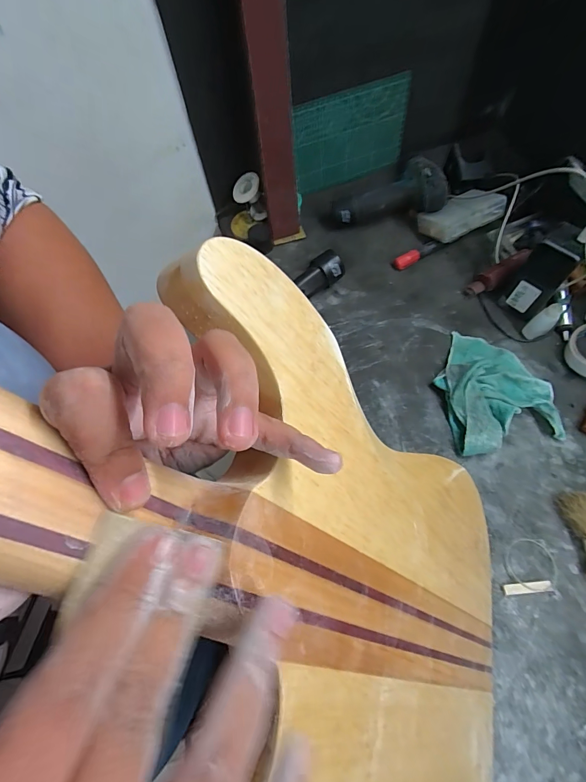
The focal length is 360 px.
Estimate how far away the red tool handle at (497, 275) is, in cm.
54.9
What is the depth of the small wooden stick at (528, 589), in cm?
40.7
